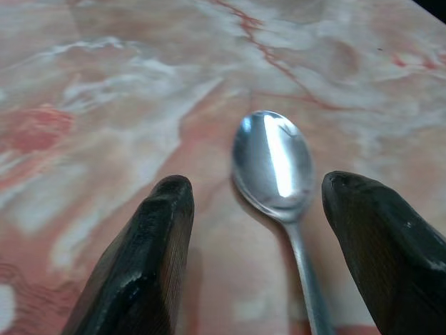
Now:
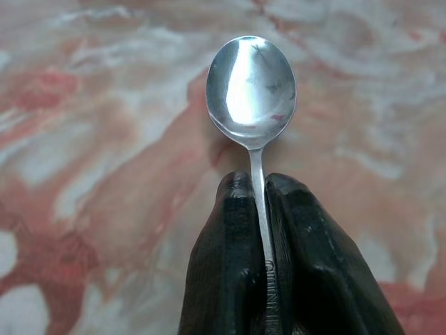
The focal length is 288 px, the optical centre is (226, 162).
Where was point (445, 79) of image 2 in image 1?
[428, 108]
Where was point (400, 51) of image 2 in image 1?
[385, 79]
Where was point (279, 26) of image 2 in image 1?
[268, 54]
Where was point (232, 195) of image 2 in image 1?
on the gripper
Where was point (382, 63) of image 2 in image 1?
[367, 92]
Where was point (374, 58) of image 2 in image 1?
[361, 87]
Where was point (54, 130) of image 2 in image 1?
[49, 173]
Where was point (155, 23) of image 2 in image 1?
[146, 55]
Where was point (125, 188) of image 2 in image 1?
hidden
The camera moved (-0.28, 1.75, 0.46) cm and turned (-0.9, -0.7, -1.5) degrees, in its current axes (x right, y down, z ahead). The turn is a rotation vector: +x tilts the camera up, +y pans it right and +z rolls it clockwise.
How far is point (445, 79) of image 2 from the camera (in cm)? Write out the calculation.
Match in image 1: (428, 108)
Lens distortion: small
With the camera's turn undone = (428, 108) rotated by (0.9, 0.7, 1.5) degrees = (435, 108)
Disparity in y = 108 - 79 = 29 px
Pixels from centre = 108 - 162 = -54 px
Depth = (focal length * move down - pixels from centre * move ahead) / disparity = (288 * 1.75 - (-54) * 0.46) / 29 = (504 - (-24.84)) / 29 = 528.84 / 29 = 18.2 cm
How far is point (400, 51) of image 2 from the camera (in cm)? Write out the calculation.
Match in image 1: (385, 79)
Lens distortion: small
With the camera's turn undone = (385, 79) rotated by (0.9, 0.7, 1.5) degrees = (393, 78)
Disparity in y = 78 - 51 = 27 px
Pixels from centre = 78 - 162 = -84 px
Depth = (focal length * move down - pixels from centre * move ahead) / disparity = (288 * 1.75 - (-84) * 0.46) / 27 = (504 - (-38.64)) / 27 = 542.64 / 27 = 20.1 cm
